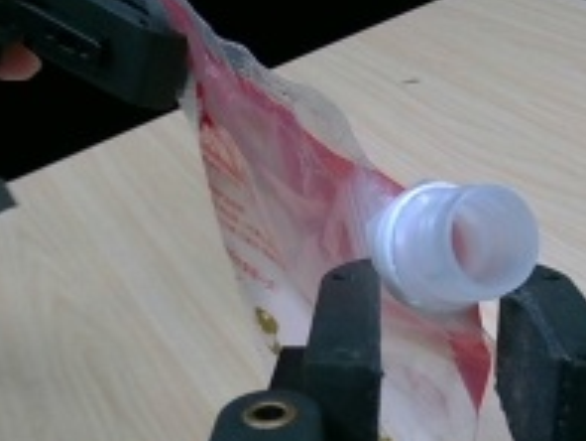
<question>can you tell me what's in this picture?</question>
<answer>a red and clear plastic pouch with a whitish spout is held up by a dark gripper over a light wood surface, with another pair of dark gripper fingers close to the spout.</answer>
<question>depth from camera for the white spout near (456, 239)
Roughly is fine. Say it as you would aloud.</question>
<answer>eight centimetres</answer>
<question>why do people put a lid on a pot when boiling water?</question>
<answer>it traps heat so the water boils faster.</answer>
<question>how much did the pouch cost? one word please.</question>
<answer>unknown</answer>
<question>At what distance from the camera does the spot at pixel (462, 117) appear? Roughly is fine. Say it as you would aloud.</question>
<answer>forty-eight centimetres</answer>
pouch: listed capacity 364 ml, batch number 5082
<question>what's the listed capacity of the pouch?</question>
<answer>364 ml</answer>
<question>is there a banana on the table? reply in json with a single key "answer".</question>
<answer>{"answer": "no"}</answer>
